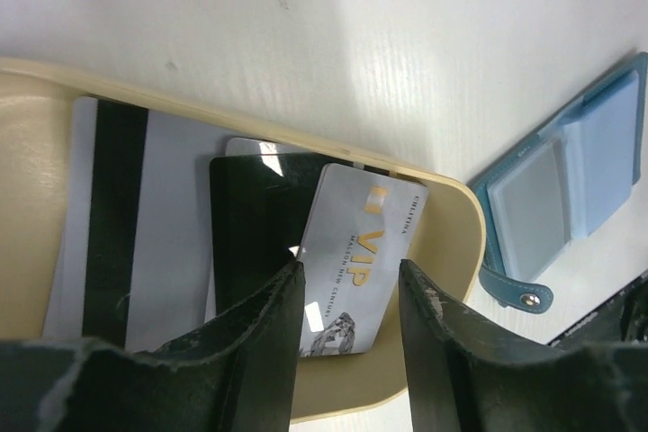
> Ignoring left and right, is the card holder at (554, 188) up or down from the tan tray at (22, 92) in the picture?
Down.
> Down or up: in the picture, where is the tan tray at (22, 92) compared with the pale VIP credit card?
Up.
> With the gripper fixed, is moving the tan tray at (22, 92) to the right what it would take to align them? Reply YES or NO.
YES.
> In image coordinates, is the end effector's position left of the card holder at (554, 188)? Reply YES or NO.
YES.
